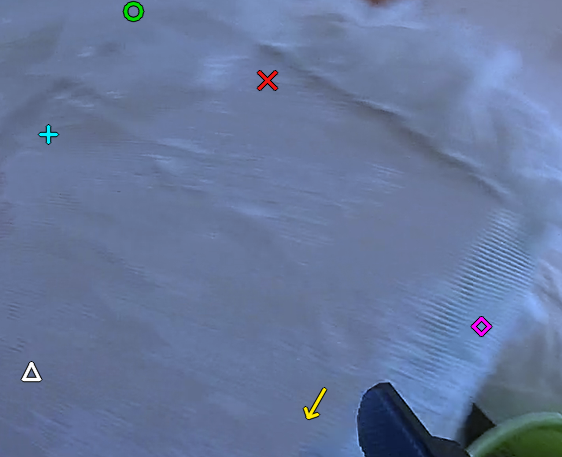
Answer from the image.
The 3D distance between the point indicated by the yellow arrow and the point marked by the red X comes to 20.7 cm.
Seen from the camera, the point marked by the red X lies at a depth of 30.6 cm.
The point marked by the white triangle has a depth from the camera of 21.0 cm.
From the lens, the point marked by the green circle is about 34.0 cm away.
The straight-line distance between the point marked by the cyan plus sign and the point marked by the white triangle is 16.7 cm.
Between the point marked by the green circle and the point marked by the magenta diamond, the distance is 32.3 cm.
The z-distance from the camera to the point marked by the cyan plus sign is 29.8 cm.
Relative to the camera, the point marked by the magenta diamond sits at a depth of 23.3 cm.
